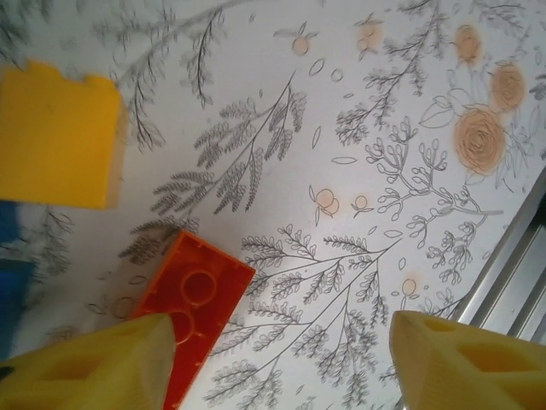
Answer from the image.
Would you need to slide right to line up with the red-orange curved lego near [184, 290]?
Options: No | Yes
No
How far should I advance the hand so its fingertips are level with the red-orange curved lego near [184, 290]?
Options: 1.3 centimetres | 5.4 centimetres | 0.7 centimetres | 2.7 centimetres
2.7 centimetres
